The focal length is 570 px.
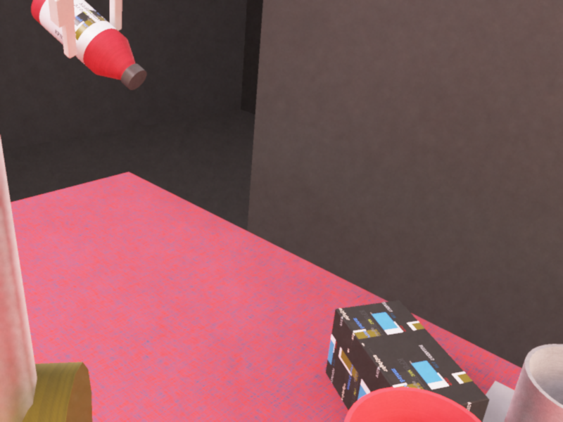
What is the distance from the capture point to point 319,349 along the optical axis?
56.9 centimetres

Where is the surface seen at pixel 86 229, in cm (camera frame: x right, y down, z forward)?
(-25.9, 2.5, 75.3)

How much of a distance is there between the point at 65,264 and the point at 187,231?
0.168 meters

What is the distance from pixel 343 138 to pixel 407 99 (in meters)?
0.150

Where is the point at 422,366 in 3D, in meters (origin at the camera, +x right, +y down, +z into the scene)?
(0.110, 0.122, 0.442)

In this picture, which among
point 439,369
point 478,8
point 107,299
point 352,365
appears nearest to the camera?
point 439,369

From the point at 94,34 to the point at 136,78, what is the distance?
68 millimetres

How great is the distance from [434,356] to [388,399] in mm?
105

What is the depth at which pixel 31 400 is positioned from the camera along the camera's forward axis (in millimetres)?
258

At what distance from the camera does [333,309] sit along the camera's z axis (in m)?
0.636

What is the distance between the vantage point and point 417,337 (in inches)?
18.72

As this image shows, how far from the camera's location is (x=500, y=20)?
0.795m

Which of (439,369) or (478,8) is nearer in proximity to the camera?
(439,369)

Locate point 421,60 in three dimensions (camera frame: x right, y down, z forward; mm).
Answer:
(220, -237, 888)

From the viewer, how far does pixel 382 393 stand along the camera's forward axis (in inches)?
14.28

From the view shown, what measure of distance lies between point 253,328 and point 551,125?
0.511 metres

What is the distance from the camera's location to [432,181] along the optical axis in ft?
3.060

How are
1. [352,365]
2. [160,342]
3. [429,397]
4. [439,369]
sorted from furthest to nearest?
1. [160,342]
2. [352,365]
3. [439,369]
4. [429,397]

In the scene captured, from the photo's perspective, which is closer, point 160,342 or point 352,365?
point 352,365

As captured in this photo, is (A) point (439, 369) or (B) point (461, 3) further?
(B) point (461, 3)

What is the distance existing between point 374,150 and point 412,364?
1.953 feet

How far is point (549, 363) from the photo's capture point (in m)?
0.437

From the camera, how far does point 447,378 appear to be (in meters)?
0.432
